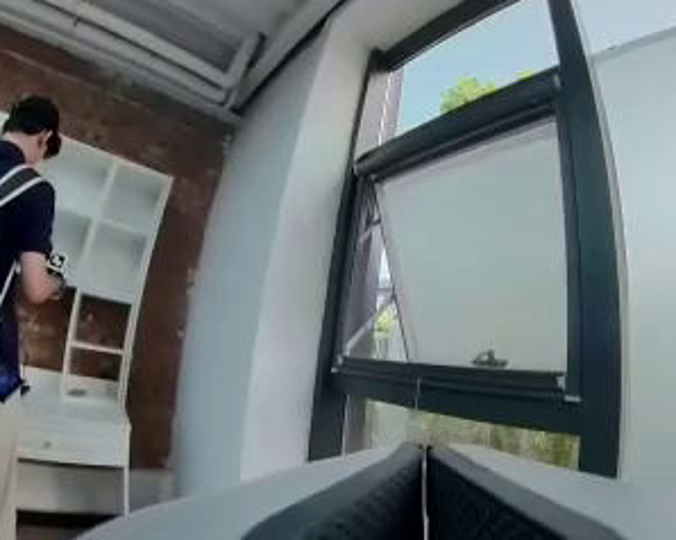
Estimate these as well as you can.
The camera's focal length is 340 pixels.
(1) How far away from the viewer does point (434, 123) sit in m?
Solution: 1.09 metres from the camera.
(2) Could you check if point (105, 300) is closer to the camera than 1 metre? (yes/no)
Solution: no
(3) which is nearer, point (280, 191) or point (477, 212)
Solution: Should be point (477, 212).
